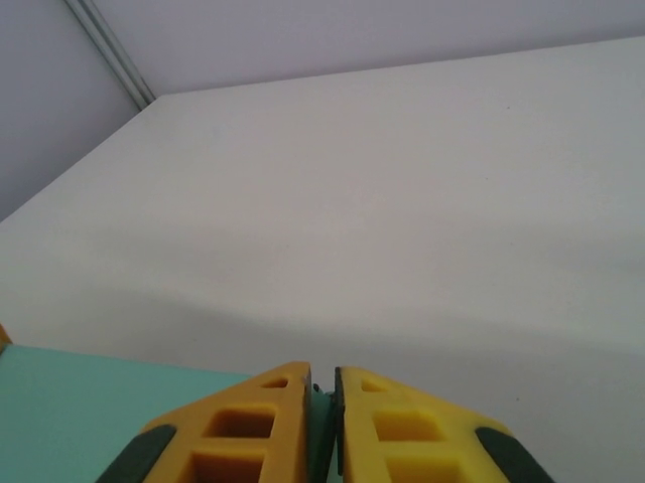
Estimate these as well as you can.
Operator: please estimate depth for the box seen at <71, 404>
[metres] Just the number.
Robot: 0.126
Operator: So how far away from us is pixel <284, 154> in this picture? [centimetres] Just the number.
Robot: 37.8
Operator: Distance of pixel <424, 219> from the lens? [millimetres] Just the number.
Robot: 260
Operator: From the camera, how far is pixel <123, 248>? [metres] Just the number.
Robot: 0.355
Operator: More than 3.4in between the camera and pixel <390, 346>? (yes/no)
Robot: Yes.
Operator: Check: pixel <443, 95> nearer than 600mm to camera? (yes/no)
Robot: Yes.
